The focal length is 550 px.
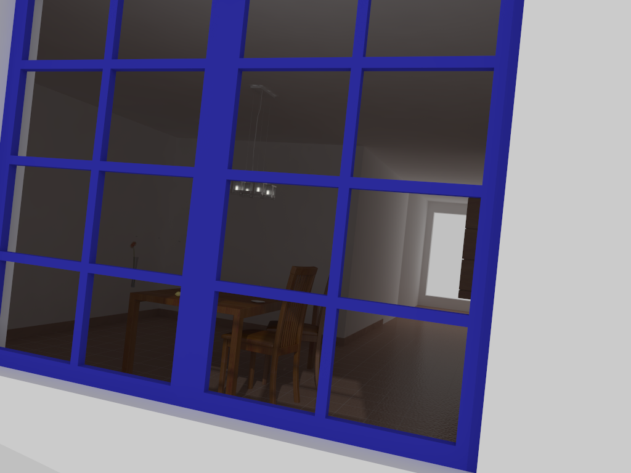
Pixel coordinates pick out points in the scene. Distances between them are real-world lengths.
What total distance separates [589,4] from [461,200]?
11154 mm

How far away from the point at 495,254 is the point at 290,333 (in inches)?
113

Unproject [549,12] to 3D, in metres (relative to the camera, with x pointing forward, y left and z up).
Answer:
(1.30, -0.56, 0.53)

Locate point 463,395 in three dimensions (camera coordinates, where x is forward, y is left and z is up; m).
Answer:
(1.40, -0.38, -0.41)

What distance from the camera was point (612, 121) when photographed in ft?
4.08

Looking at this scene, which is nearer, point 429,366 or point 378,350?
point 429,366

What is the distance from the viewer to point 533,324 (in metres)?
1.28

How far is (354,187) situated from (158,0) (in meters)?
2.17

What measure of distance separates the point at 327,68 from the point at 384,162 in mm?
6496

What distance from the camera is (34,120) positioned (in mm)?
5331

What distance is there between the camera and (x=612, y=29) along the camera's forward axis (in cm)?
125

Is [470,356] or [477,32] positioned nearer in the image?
[470,356]

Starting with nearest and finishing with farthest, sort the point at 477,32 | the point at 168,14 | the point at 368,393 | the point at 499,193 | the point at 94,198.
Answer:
the point at 499,193 < the point at 94,198 < the point at 477,32 < the point at 168,14 < the point at 368,393

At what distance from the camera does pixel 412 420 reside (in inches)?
160

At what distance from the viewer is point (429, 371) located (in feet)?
19.1

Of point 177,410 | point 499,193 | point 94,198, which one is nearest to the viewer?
point 499,193

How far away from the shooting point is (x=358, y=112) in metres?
1.53

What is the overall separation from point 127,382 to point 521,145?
1.34 meters

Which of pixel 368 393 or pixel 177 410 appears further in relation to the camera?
pixel 368 393

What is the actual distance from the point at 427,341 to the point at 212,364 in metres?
3.70

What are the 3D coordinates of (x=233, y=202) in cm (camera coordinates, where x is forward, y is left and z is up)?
(733, 110, 46)

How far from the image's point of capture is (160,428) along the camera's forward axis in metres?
1.58

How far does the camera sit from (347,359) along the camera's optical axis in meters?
6.01
